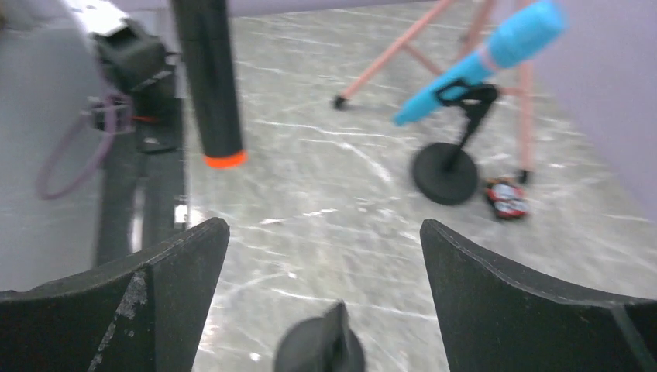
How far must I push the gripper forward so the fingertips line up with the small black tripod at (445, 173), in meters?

~0.278 meters.

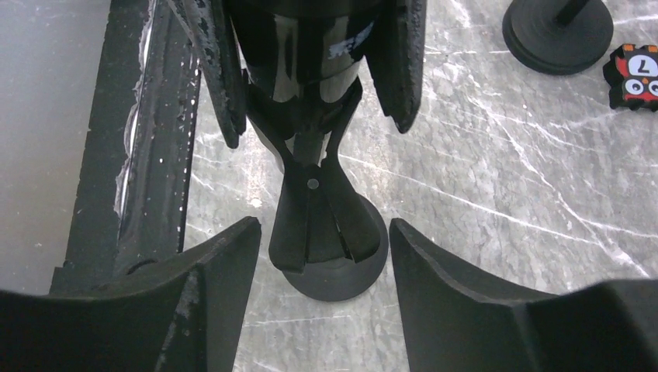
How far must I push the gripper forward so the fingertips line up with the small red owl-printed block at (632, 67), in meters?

~0.240 meters.

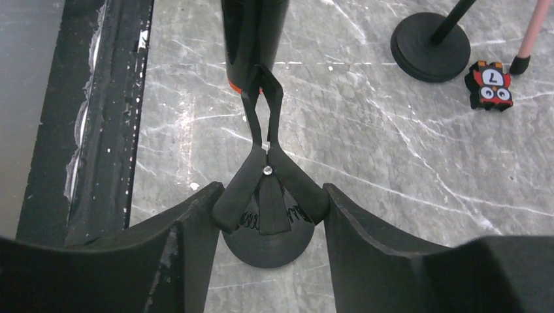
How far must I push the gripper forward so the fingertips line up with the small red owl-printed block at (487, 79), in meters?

~0.253 meters.

